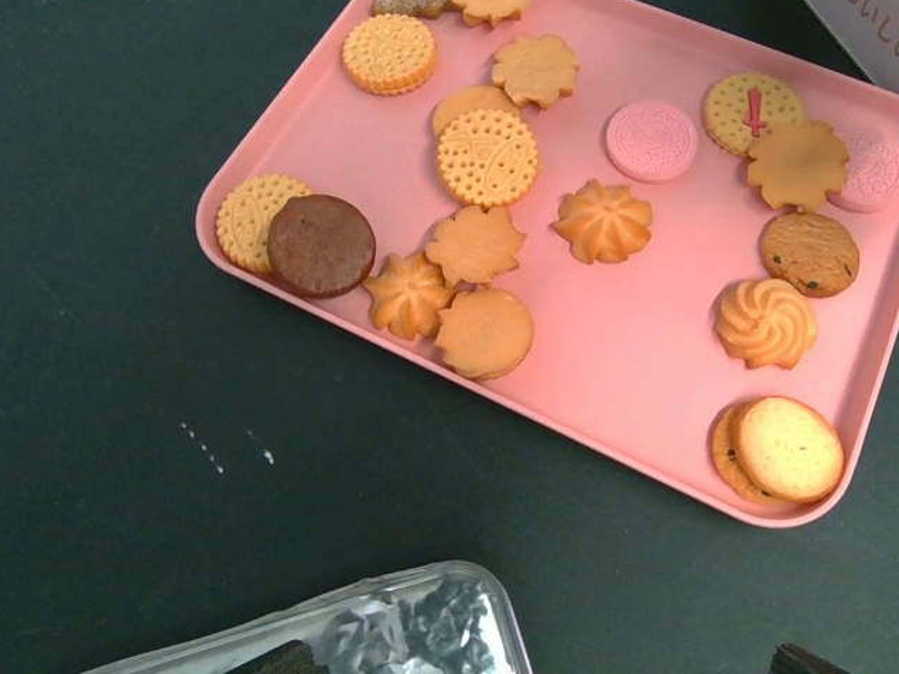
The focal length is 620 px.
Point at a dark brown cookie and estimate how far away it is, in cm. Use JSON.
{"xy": [318, 235], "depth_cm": 25.8}
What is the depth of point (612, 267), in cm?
27.6
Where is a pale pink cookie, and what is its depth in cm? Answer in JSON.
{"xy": [650, 137], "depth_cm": 29.3}
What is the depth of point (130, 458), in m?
0.254
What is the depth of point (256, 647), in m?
0.226
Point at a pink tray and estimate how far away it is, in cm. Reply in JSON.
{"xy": [626, 380], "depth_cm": 25.9}
